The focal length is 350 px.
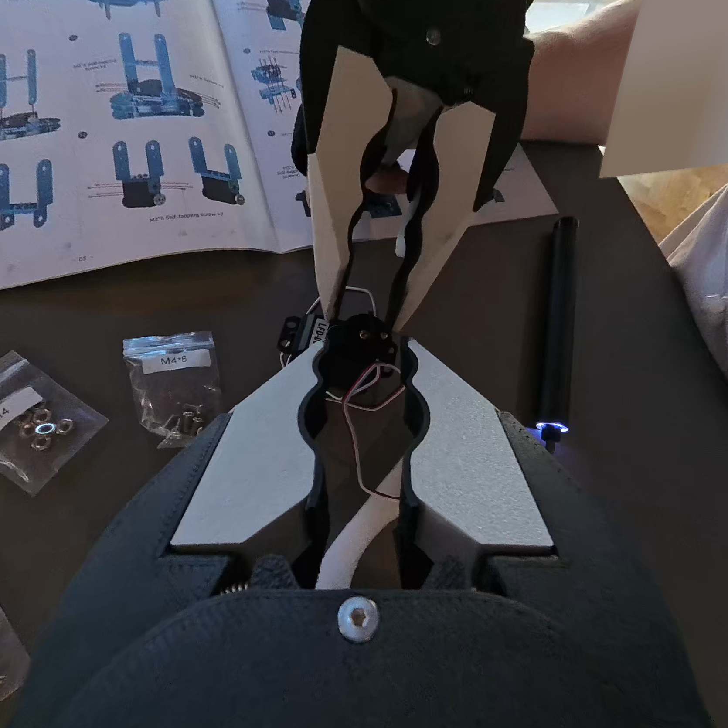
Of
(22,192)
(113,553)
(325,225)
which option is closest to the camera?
(113,553)

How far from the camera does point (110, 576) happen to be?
0.06 m

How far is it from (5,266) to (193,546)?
215mm

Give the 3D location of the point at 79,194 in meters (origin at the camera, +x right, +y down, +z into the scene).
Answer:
(-0.160, -0.095, 0.203)

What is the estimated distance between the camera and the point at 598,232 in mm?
266

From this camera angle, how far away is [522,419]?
0.20 meters

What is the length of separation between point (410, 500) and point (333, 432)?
11.5 centimetres

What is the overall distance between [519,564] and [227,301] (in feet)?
0.62

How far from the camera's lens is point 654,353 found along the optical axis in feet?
0.76

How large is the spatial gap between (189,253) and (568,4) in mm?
3746

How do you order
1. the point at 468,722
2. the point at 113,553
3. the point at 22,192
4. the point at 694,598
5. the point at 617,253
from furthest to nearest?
the point at 617,253 > the point at 22,192 > the point at 694,598 > the point at 113,553 > the point at 468,722

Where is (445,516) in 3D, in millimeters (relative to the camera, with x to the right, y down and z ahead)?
(16, 30, 67)

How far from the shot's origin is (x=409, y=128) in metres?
0.17

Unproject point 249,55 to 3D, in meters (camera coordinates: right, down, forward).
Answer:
(-0.086, -0.231, 0.273)

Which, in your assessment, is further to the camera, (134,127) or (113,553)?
(134,127)

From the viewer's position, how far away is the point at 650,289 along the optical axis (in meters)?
0.25

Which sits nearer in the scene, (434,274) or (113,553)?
(113,553)

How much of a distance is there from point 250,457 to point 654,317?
0.29m

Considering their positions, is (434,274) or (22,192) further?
(22,192)

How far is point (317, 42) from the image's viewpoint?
13.5 cm

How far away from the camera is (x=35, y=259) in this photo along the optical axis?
18.9 cm

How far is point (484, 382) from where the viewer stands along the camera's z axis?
20.6 cm

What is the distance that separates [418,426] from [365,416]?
0.09 meters
